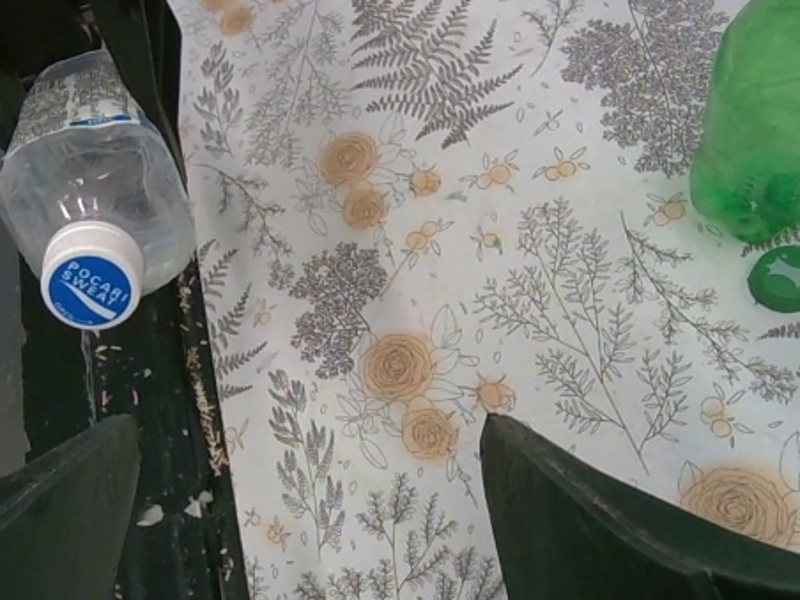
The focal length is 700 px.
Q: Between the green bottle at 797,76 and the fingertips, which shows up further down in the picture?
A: The fingertips are further down in the picture.
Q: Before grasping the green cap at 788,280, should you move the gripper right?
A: yes
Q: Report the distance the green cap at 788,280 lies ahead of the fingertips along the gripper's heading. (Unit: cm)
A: 14.3 cm forward.
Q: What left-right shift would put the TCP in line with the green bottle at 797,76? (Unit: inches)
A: Approximately 6.7 in right.
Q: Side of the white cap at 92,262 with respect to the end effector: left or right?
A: Hmm, left.
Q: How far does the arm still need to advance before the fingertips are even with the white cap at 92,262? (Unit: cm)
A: About 6.9 cm.
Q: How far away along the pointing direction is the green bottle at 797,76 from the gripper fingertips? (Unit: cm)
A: Around 14.7 cm to go.
